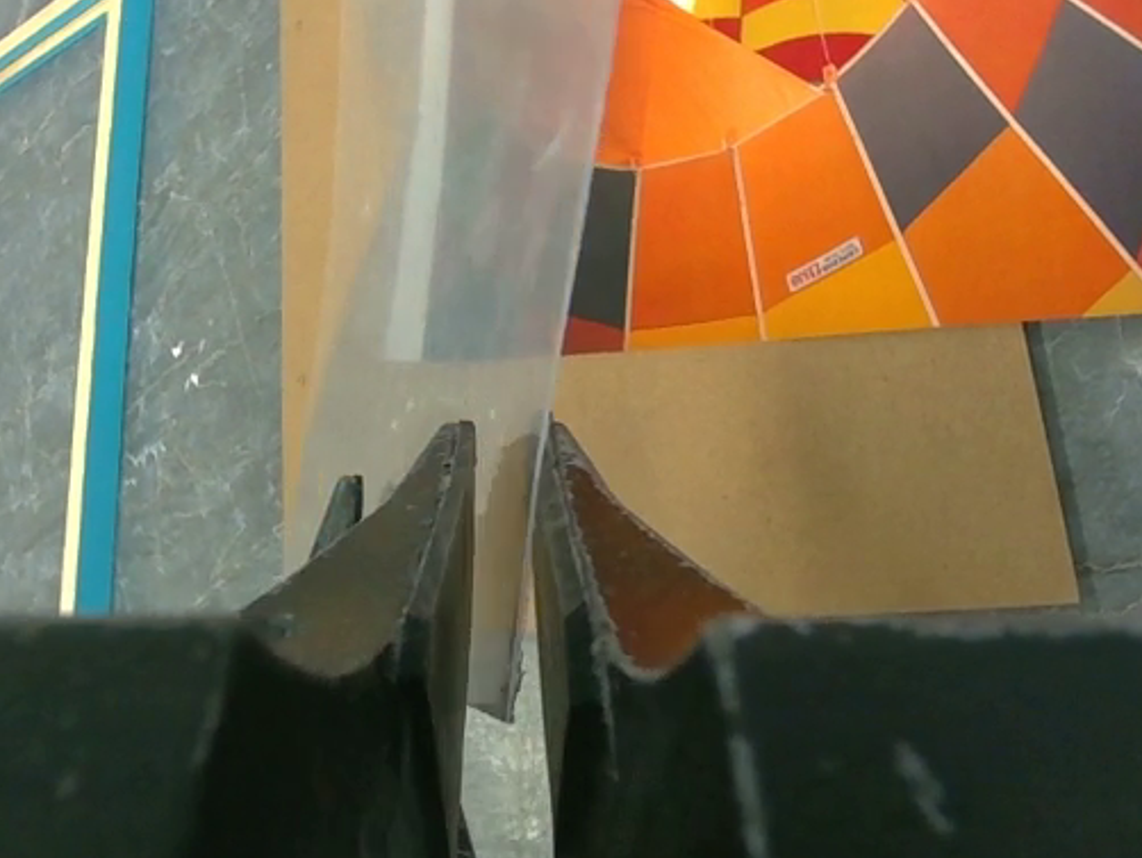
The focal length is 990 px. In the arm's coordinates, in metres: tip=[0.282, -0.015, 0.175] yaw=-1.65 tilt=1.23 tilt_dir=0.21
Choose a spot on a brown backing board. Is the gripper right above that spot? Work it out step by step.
Brown backing board: pixel (829, 463)
Going straight down, the gripper lands at: (874, 501)
Offset right in the image ≈ -0.013 m
Offset up in the image ≈ 0.012 m
Image right, in the arm's axes = (cos(yaw), sin(yaw)) = (cos(-1.65), sin(-1.65)) = (-0.079, -0.997)
Image up, in the arm's axes = (-sin(yaw), cos(yaw)) = (0.997, -0.079)
Move = offset right * image right + offset up * image up = -0.013 * (-0.079, -0.997) + 0.012 * (0.997, -0.079) = (0.013, 0.012) m
New position = tip + move = (0.282, -0.015) + (0.013, 0.012) = (0.295, -0.003) m
Distance to move = sqrt(0.013^2 + 0.012^2) = 0.018 m
Lined up (within 0.02 m)? 0.018 < 0.02, so yes
